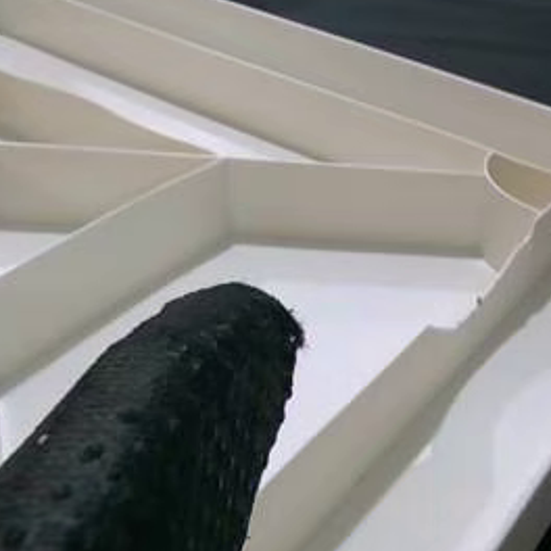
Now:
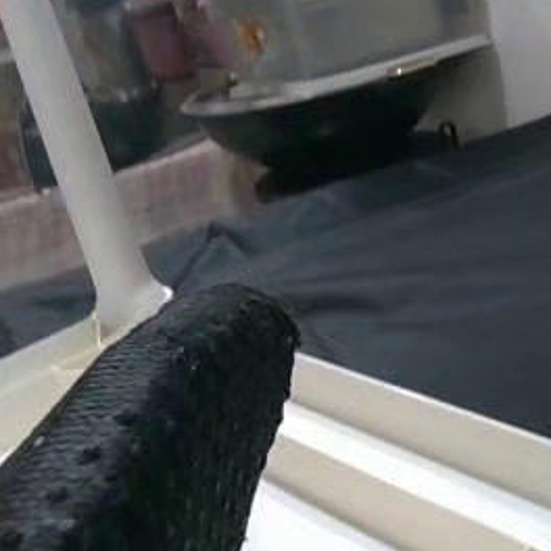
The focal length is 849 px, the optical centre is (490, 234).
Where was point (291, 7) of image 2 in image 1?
out of view
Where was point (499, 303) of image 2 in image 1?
[418, 22]
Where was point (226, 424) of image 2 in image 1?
on the gripper
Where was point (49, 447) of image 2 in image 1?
on the gripper
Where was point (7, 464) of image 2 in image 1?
on the gripper
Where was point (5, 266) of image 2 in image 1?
out of view
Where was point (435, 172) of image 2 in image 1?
out of view
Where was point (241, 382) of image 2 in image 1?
on the gripper
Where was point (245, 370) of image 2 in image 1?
on the gripper
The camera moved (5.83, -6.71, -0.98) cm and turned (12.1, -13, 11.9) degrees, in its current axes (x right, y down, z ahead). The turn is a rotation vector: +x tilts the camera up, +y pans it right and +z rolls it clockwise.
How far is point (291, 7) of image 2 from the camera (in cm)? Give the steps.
Match in image 1: out of view, so can't triangulate
Depth by eye ≈ 97.9 cm
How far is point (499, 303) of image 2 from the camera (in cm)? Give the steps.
Match in image 1: (418, 22)
Lens distortion: small
With the camera's turn undone = (418, 22) rotated by (-12.1, 13, -11.9) degrees = (587, 204)
Disparity in y = 204 − 303 = -99 px
Pixels from centre = 204 − 234 = -30 px
Depth = (focal length × move down − pixels from centre × move ahead) ÷ disparity = (849 × (-6.71) − (-30) × (-0.98)) ÷ (-99) = (-5696.79 − 29.4) ÷ (-99) = -5726.19 ÷ (-99) = 57.8 cm
